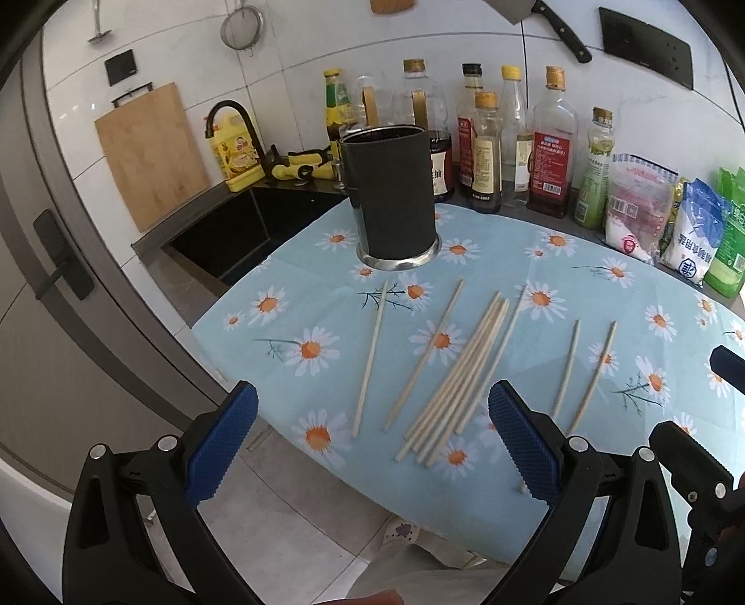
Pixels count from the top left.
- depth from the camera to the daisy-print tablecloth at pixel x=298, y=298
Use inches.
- I'd estimate 14.0 in.
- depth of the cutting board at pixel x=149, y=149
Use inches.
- I'd estimate 19.6 in.
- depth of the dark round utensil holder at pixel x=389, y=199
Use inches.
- I'd estimate 12.1 in.
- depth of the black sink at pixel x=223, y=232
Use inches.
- I'd estimate 28.8 in.
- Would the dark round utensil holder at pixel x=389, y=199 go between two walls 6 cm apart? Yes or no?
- no
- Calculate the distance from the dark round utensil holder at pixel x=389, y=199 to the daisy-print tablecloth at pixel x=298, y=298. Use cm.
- ~16.4 cm
